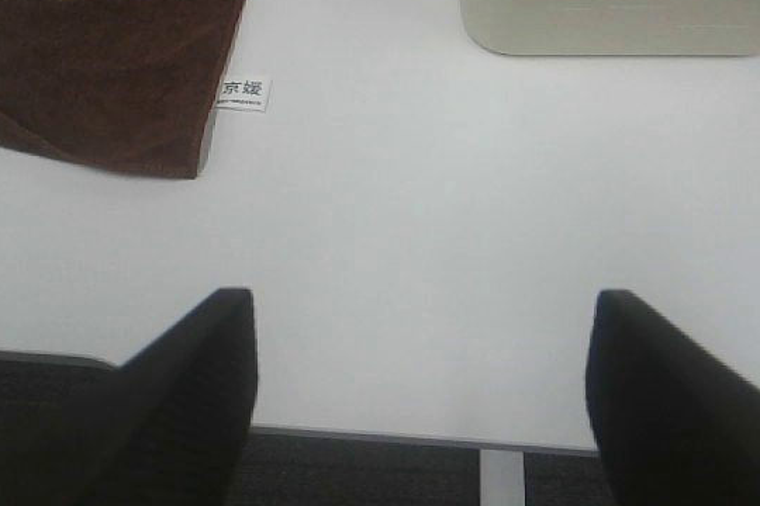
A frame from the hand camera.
fingertips to the small white tag: 34.8 cm
